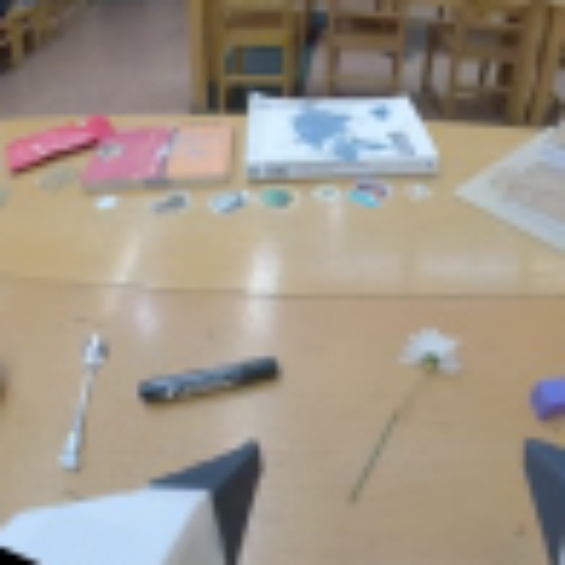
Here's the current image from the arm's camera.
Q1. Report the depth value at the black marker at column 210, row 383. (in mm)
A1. Approximately 455 mm.

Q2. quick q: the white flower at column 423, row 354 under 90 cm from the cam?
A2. yep

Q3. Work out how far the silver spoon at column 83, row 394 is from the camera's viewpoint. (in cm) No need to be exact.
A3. 46 cm, roughly.

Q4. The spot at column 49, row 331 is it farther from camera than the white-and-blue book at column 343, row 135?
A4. nope

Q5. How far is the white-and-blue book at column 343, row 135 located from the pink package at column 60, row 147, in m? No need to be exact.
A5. That's roughly 0.49 m.

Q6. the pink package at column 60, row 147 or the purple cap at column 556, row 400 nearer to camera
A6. The purple cap is nearer.

